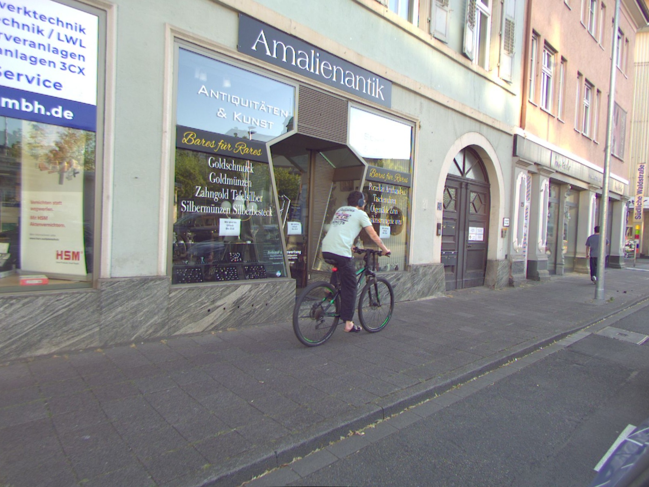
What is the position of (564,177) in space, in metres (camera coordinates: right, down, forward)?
(7.69, -2.03, 13.06)

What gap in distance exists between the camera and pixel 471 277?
9808 millimetres

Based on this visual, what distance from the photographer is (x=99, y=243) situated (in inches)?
160

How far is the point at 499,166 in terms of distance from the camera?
998 cm

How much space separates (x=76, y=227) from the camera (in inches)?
187

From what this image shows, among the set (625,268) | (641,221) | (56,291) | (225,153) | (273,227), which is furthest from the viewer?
(641,221)

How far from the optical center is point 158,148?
14.5 ft

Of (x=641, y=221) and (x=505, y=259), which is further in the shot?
(x=641, y=221)

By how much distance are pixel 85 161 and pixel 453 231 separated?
24.3 ft

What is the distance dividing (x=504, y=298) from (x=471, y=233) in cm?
194

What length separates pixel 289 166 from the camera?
11.8m

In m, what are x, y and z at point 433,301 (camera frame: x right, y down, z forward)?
(2.04, 1.04, 7.62)

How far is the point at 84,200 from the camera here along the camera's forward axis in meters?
4.04

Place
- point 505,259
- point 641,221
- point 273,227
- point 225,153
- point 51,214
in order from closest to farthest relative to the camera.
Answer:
point 51,214, point 225,153, point 273,227, point 505,259, point 641,221

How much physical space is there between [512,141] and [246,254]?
24.8ft

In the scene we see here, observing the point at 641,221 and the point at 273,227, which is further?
the point at 641,221

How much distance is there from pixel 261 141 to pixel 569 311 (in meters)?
6.31

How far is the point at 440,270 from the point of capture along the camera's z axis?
8299 millimetres

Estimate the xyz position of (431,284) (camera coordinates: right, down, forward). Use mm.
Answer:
(2139, 779, 8101)

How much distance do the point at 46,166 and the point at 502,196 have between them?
9.53 meters

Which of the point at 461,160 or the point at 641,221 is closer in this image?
the point at 461,160

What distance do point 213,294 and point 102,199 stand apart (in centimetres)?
160

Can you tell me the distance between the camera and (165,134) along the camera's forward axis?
4.43m
